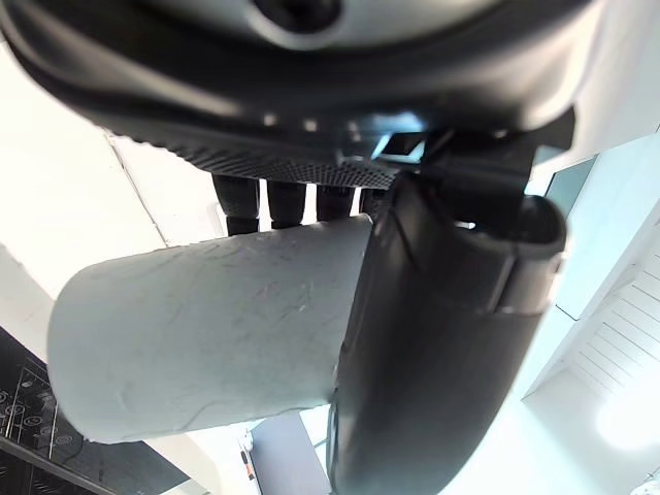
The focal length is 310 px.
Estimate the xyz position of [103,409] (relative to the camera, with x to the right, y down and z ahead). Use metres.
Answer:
(-0.067, 0.042, 0.087)

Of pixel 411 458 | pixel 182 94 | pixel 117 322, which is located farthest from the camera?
pixel 117 322

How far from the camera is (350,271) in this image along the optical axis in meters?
0.10

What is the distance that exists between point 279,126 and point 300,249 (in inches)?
2.15

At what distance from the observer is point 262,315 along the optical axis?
3.50 inches

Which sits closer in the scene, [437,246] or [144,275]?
[437,246]

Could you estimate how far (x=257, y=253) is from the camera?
101mm

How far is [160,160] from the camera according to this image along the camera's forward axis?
27.67 inches

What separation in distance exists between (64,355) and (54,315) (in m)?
0.01

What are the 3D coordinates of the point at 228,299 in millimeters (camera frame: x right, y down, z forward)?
(-34, 12, 91)

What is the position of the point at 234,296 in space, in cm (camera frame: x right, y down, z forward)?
(-3.2, 1.1, 9.1)

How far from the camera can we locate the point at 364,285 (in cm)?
6.4

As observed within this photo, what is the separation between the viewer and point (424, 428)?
0.06m

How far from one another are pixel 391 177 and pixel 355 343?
5.4cm

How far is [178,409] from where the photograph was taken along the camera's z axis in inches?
3.49

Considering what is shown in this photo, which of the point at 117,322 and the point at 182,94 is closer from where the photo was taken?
the point at 182,94

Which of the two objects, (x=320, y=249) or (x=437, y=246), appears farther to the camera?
(x=320, y=249)

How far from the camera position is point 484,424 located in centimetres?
6.2

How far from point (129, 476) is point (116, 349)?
1.521 ft

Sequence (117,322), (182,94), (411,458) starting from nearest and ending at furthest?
(182,94) → (411,458) → (117,322)

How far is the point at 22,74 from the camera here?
0.38 m

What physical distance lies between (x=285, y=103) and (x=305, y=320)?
5.9 cm

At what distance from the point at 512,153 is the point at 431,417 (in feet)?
0.17
